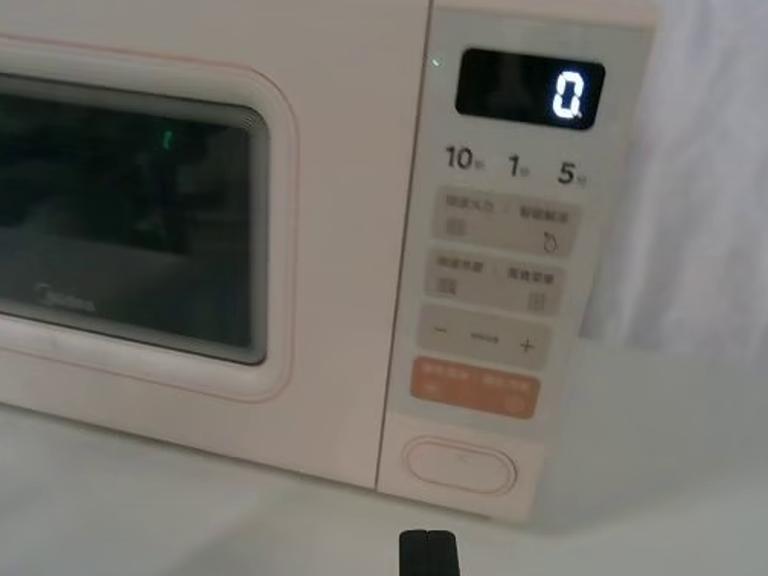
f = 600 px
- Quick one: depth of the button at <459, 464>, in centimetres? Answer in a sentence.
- Looking through the camera, the button at <459, 464> is about 30 centimetres away.
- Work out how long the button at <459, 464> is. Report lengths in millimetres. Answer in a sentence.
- The length of the button at <459, 464> is about 57 millimetres.
